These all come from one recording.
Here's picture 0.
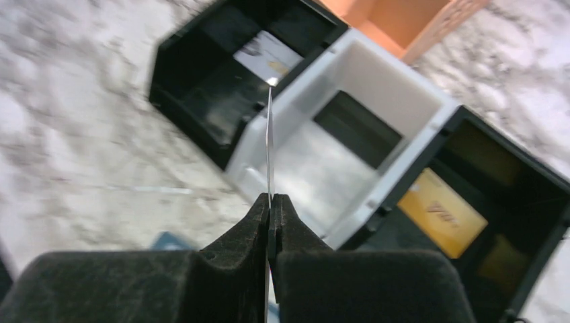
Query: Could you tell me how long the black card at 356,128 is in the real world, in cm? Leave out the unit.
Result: 8.8
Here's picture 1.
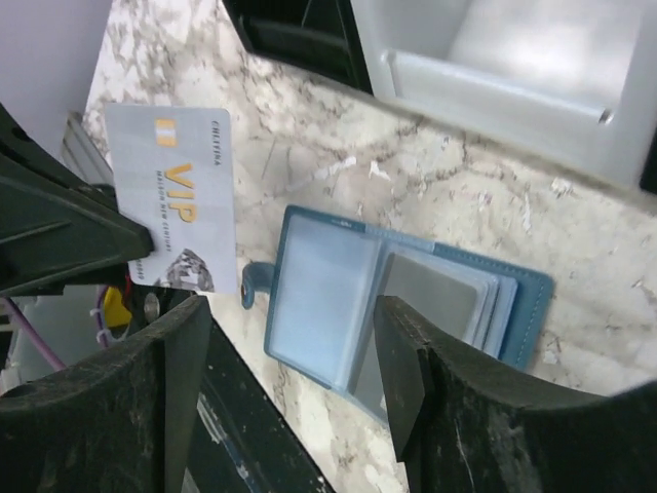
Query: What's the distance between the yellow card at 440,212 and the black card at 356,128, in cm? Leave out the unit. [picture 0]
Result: 12.3
